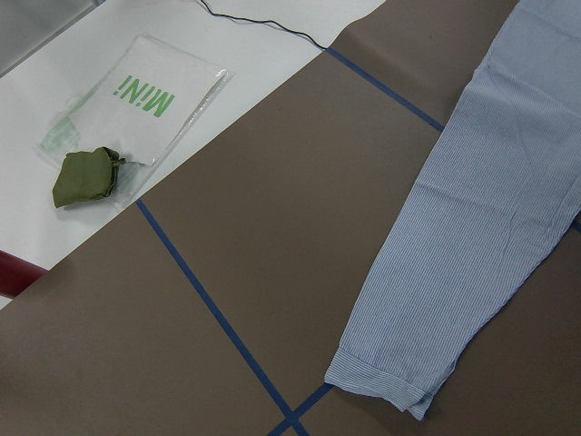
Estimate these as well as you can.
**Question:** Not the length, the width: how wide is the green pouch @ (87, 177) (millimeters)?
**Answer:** 125 mm

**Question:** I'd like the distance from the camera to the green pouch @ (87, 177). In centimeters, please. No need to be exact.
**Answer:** 79 cm

